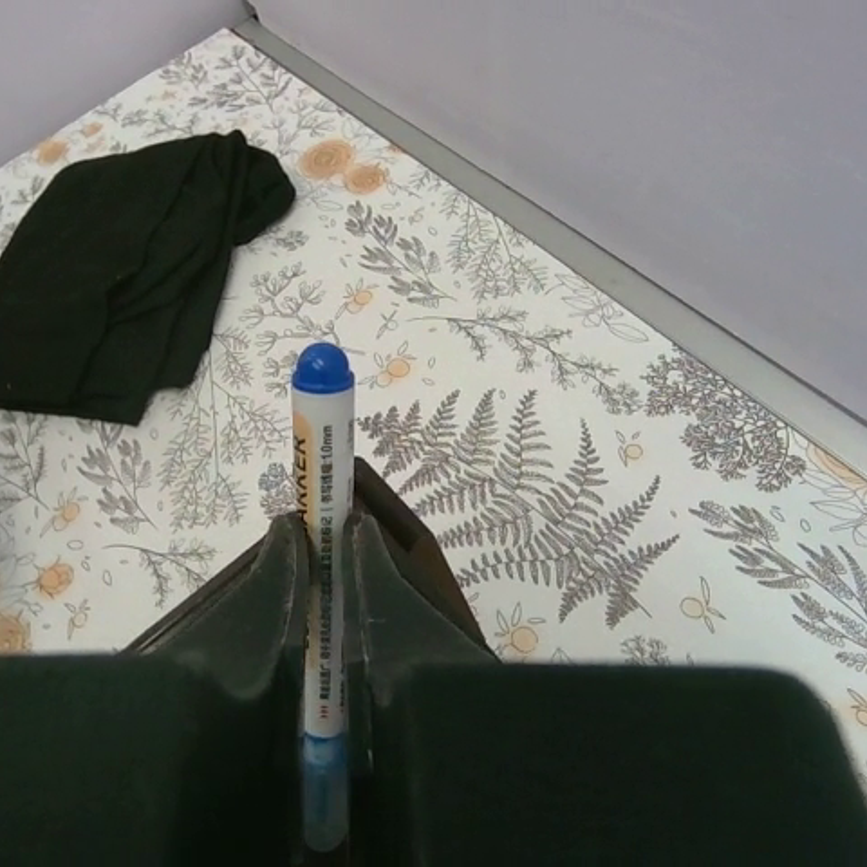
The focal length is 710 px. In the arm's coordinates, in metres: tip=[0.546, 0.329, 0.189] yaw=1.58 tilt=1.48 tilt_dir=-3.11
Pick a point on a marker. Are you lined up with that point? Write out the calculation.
Marker: pixel (320, 443)
Spot straight below the gripper: (330, 532)
Gap right in the picture ≈ 0.005 m
Gap up in the picture ≈ 0.006 m
Picture right, in the arm's axes = (cos(yaw), sin(yaw)) = (cos(1.58), sin(1.58)) = (-0.009, 1.000)
Picture up, in the arm's axes = (-sin(yaw), cos(yaw)) = (-1.000, -0.009)
Move = gap right * picture right + gap up * picture up = 0.005 * (-0.009, 1.000) + 0.006 * (-1.000, -0.009) = (-0.006, 0.005) m
Goal = tip + move = (0.546, 0.329) + (-0.006, 0.005) = (0.540, 0.334) m
Distance to move = sqrt((-0.006)^2 + 0.005^2) = 0.008 m
Lined up (within 0.02 m)? 0.008 < 0.02, so yes
